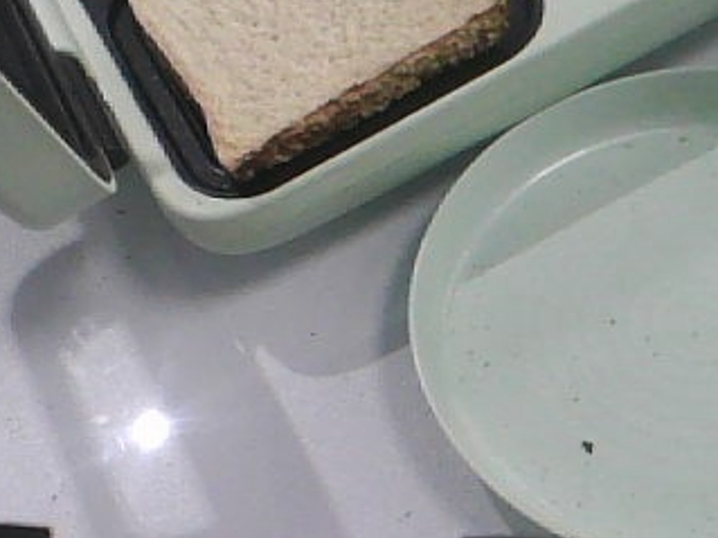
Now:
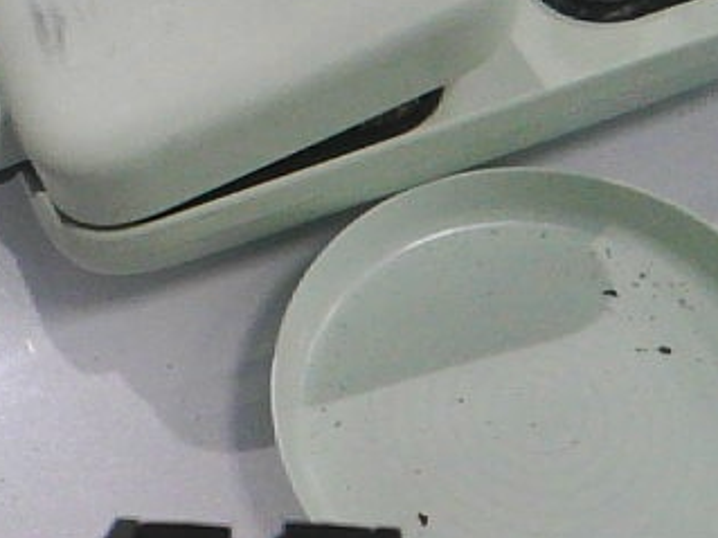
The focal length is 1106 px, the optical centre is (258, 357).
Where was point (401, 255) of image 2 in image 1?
[532, 187]
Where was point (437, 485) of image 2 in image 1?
[599, 410]
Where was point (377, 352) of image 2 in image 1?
[518, 287]
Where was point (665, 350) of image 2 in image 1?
out of view
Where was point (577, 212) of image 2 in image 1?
[715, 109]
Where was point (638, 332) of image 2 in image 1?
out of view
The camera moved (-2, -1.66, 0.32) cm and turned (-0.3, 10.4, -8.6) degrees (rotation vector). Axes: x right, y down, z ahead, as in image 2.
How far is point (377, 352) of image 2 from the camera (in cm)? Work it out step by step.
Same point in image 1: (518, 287)
Lens distortion: small
With the camera's turn undone = (518, 287) rotated by (0.3, -10.4, 8.6) degrees = (321, 307)
Parallax in x = 321 - 377 = -56 px
Pixels from centre = 321 - 258 = 63 px
Depth = (focal length * move right - pixels from centre * move ahead) / parallax = (1106 * (-2) - 63 * 0.32) / (-56) = (-2212 - 20.16) / (-56) = -2232.16 / (-56) = 39.9 cm
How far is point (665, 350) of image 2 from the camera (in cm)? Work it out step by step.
Same point in image 1: out of view, so can't triangulate
Depth by eye: about 40.1 cm
